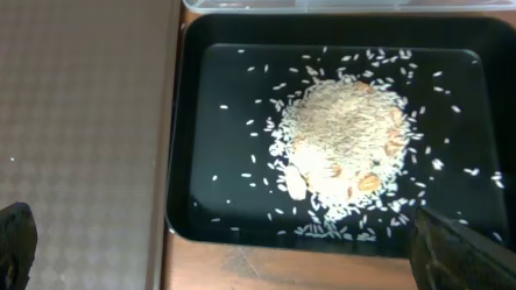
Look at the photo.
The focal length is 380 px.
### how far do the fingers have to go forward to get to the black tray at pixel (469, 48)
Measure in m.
Around 0.248 m.

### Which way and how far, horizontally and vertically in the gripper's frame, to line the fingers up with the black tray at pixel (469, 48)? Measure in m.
0.221 m to the right and 0.025 m down.

